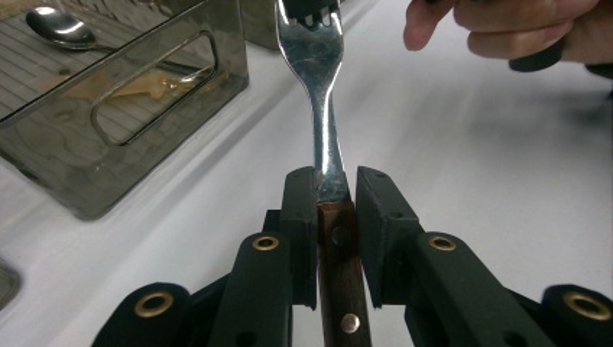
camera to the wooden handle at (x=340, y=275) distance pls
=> about 8.5 centimeters
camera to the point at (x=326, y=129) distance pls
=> about 10.5 centimeters
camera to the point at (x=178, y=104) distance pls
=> about 19.0 centimeters
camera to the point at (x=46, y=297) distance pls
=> about 15.3 centimeters
